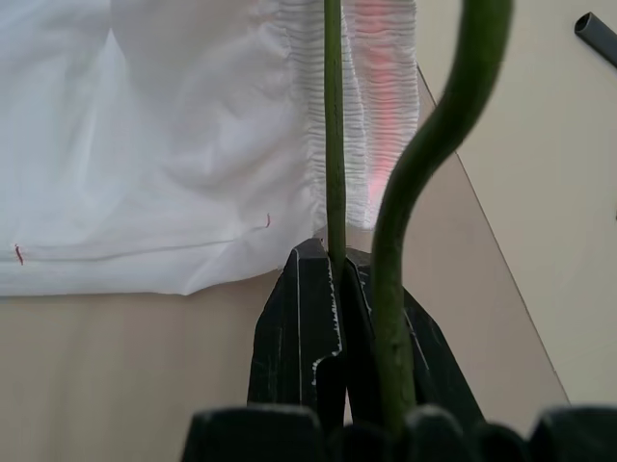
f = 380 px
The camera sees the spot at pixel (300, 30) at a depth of 10.3 cm.
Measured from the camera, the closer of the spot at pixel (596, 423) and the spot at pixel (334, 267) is the spot at pixel (596, 423).
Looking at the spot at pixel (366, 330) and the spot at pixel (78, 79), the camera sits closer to the spot at pixel (366, 330).
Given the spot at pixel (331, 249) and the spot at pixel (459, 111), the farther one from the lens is the spot at pixel (331, 249).
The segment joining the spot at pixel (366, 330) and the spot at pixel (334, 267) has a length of 1.6 cm.
